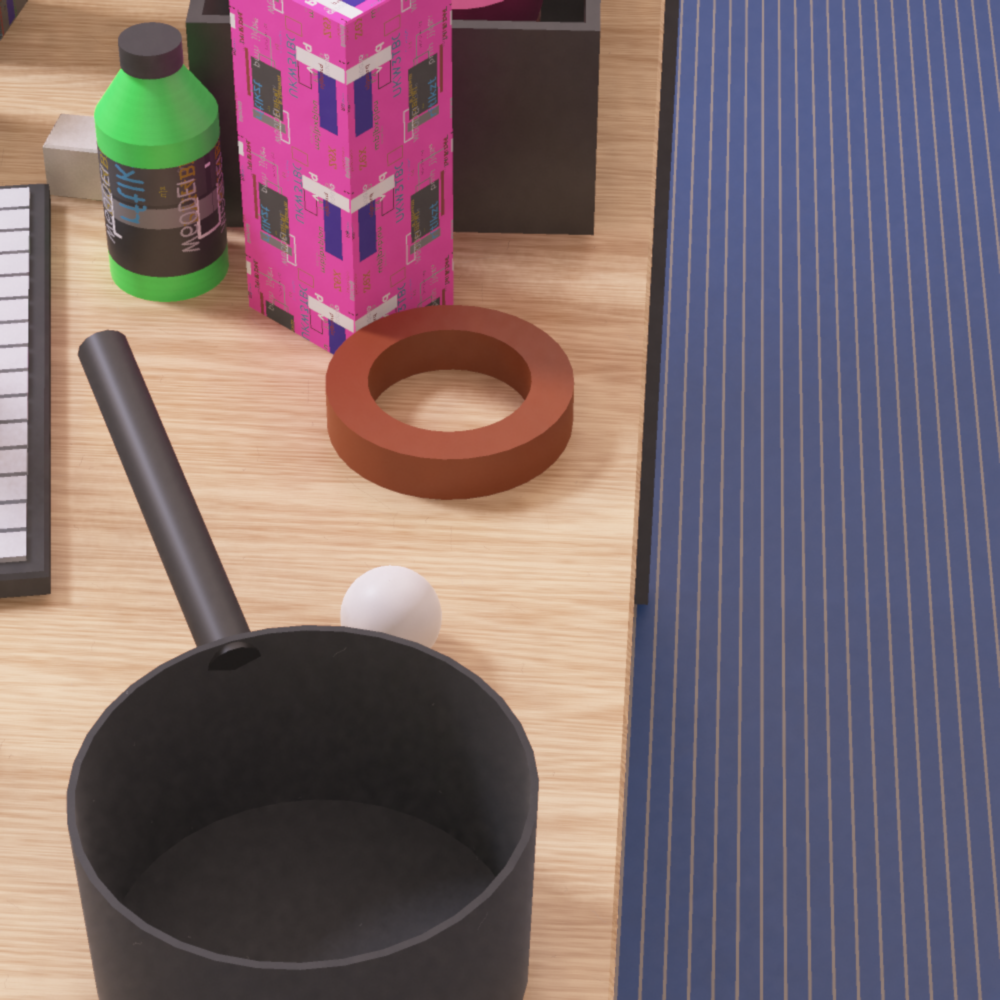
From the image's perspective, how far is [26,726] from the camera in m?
1.186

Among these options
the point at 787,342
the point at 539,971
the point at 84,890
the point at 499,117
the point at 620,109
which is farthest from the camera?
the point at 787,342

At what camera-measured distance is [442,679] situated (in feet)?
3.563

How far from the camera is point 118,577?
4.119ft

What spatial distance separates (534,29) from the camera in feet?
4.511

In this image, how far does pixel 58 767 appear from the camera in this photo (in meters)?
1.168

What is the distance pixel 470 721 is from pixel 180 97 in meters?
0.405

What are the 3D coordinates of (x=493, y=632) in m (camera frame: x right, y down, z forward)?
(-0.003, 0.057, 1.230)

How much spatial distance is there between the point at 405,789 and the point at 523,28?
0.421 m

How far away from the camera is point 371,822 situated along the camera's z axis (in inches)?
44.89

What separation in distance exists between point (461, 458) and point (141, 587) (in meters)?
0.154

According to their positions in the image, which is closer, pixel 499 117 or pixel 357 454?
pixel 357 454

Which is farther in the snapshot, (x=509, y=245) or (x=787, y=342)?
(x=787, y=342)

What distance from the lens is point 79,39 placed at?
1.592 metres

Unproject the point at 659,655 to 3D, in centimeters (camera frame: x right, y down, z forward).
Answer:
(13.3, 13.0, 238.6)

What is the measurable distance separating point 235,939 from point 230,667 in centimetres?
10.4

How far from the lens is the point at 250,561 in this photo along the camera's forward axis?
4.146 ft
